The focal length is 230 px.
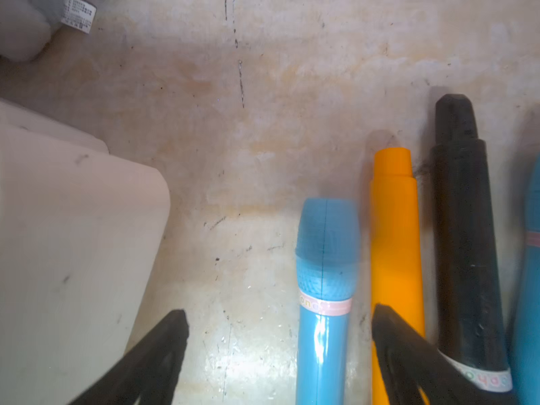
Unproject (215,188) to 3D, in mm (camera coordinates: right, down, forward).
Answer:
(-49, -12, 204)

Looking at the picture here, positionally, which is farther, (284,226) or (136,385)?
(284,226)

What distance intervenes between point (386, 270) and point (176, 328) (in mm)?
131

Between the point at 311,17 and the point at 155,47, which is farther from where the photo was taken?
the point at 155,47

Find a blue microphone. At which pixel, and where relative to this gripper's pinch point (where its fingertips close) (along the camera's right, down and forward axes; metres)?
(324, 280), offset (0.032, -0.003, 0.050)

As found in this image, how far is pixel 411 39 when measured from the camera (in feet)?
0.606

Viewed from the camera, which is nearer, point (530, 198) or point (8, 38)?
point (530, 198)

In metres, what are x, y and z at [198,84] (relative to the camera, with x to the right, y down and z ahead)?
(-0.066, -0.103, 0.215)

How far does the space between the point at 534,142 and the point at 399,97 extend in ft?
0.337

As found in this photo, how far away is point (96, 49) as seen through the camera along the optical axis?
0.776 feet

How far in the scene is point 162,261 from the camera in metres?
0.207

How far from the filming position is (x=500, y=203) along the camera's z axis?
0.166 m

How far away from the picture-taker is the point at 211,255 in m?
0.201

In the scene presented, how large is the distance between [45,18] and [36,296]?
0.263m

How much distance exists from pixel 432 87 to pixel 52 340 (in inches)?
11.27

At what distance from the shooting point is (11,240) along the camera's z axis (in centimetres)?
8.6

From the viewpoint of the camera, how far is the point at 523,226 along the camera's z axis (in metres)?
0.161

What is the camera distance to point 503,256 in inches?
6.41
